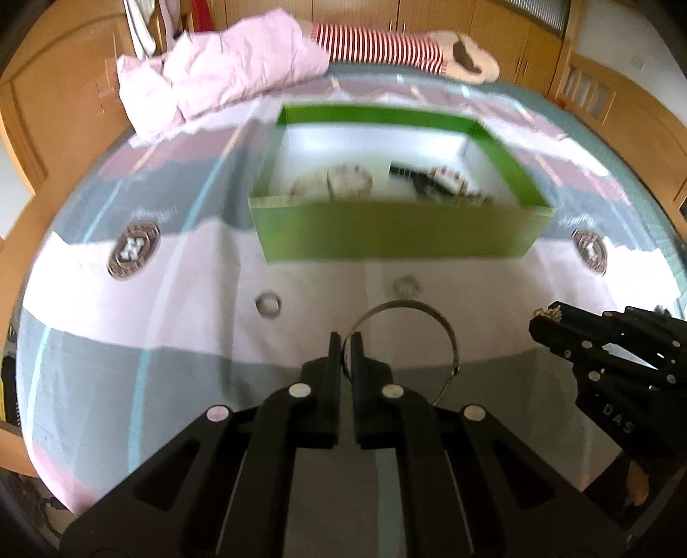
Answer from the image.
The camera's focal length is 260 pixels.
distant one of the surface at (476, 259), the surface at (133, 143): The surface at (133, 143)
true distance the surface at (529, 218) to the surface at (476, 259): 0.070 m
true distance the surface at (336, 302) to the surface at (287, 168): 0.196 m
